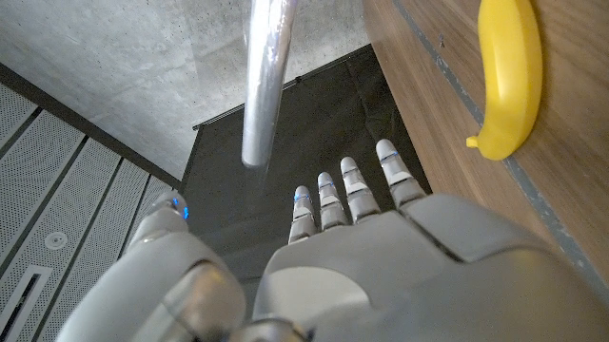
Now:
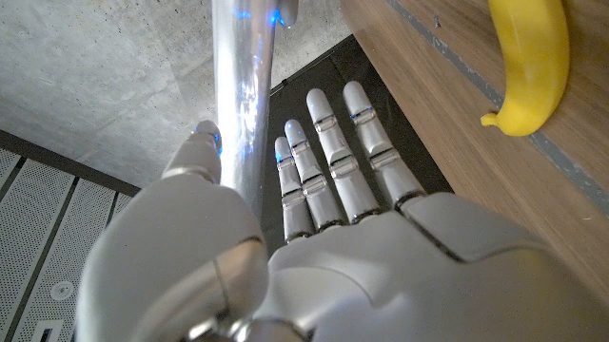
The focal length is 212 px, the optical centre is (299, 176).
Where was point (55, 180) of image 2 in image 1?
[65, 135]
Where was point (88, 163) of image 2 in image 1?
[99, 125]
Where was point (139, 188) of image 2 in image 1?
[143, 158]
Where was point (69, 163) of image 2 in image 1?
[82, 121]
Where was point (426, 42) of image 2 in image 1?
[431, 60]
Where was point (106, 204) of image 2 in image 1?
[110, 167]
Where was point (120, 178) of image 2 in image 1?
[127, 144]
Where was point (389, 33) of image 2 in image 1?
[401, 47]
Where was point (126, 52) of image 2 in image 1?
[150, 24]
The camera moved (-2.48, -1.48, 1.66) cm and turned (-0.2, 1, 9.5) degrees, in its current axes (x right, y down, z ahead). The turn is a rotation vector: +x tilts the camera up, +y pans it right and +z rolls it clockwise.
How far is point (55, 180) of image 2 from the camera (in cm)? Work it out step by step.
In image 1: (65, 135)
Lens distortion: small
Corrected for the turn = (65, 135) rotated by (0.2, -1, -9.5) degrees = (53, 174)
Parallax in y = 174 - 180 = -6 px, too small to triangulate
Depth ~ 111.4 cm
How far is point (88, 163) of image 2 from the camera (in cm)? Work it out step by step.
In image 1: (99, 125)
Lens distortion: small
Corrected for the turn = (99, 125) rotated by (0.2, -1, -9.5) degrees = (86, 158)
Parallax in y = 158 - 163 = -5 px, too small to triangulate
Depth ~ 122.1 cm
